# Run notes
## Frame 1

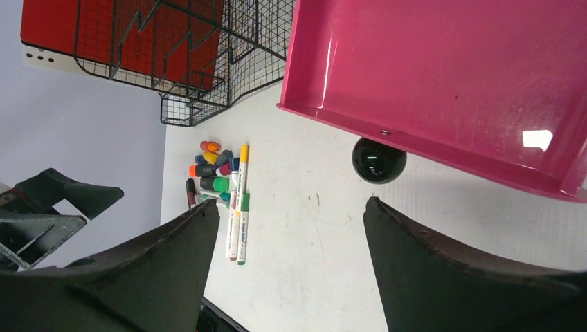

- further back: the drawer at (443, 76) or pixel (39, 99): Pixel (39, 99).
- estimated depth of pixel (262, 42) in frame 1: 20.2 inches.
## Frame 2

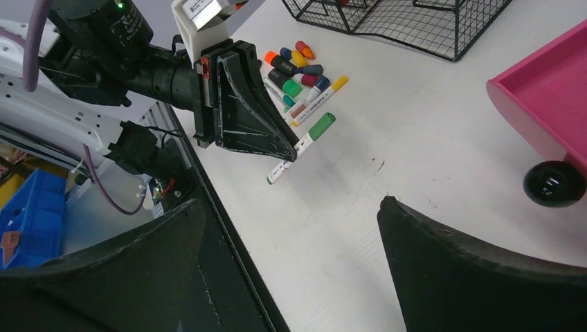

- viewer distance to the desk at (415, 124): 16.2 inches.
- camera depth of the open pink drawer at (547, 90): 8.8 inches.
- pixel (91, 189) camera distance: 32.2 inches.
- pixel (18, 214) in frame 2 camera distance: 35.3 inches.
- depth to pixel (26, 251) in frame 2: 26.8 inches.
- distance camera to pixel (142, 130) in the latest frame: 22.3 inches.
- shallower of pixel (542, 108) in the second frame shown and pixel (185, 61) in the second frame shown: Pixel (542, 108) in the second frame shown.
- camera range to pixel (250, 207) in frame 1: 20.0 inches.
